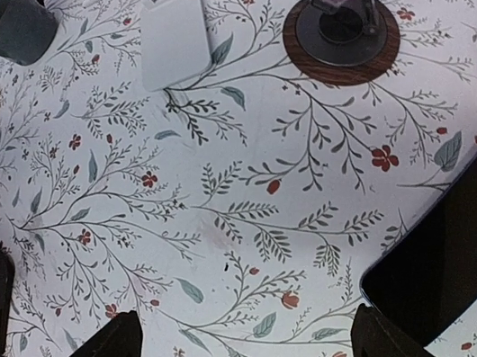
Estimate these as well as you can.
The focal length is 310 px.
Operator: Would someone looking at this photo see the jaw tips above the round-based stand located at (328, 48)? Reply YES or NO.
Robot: NO
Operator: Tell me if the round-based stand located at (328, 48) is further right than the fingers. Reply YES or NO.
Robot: YES
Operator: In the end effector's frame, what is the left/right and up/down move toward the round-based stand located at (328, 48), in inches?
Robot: right: 2.5 in, up: 3.2 in
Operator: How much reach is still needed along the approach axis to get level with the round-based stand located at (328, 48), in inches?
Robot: around 6.5 in
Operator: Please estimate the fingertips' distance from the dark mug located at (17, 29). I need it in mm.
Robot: around 392 mm
